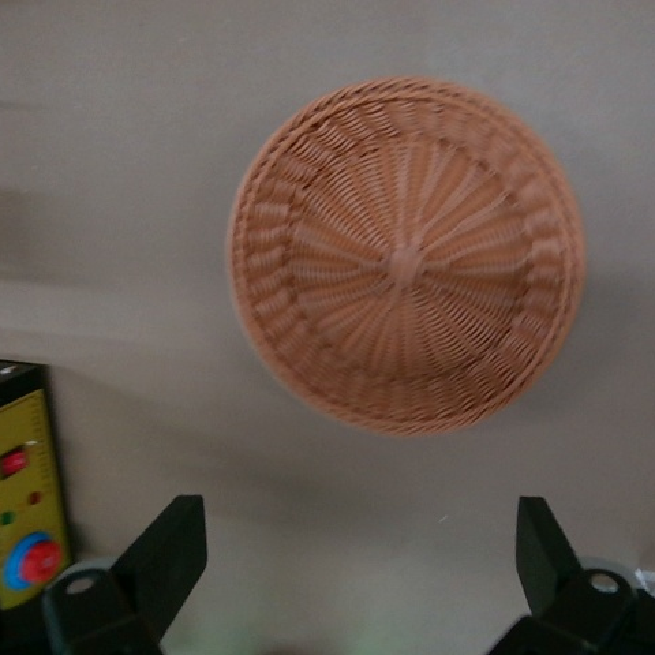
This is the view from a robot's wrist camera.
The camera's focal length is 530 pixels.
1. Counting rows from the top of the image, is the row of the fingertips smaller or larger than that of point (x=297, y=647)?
Smaller.
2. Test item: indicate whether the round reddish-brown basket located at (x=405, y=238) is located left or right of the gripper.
Right!
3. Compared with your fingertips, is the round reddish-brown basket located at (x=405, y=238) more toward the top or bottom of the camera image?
Top.
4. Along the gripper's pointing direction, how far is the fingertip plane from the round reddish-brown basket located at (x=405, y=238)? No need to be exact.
About 33 cm.
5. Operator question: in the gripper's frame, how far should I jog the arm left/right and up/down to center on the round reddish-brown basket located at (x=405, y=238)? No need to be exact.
1 cm right and 9 cm up.
